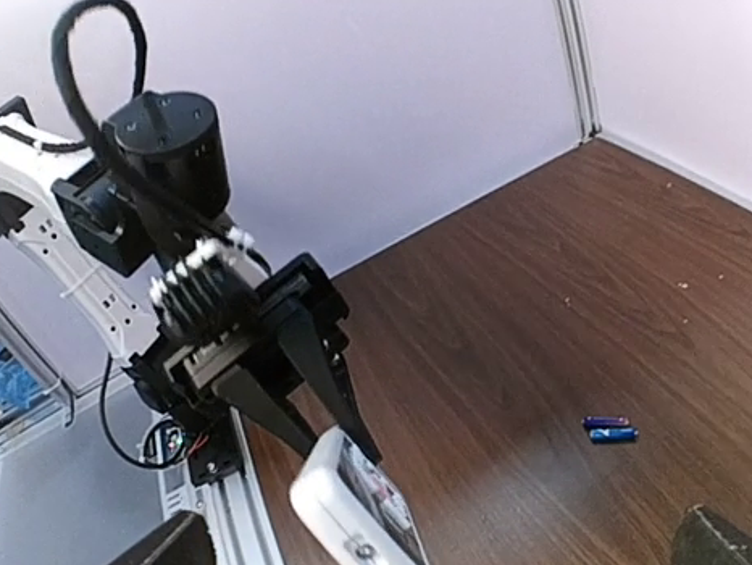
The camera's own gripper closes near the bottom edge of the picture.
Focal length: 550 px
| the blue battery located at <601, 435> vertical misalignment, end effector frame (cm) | down: 25.4 |
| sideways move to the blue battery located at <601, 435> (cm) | right: 15.1 |
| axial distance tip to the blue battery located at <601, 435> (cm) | 30.9 |
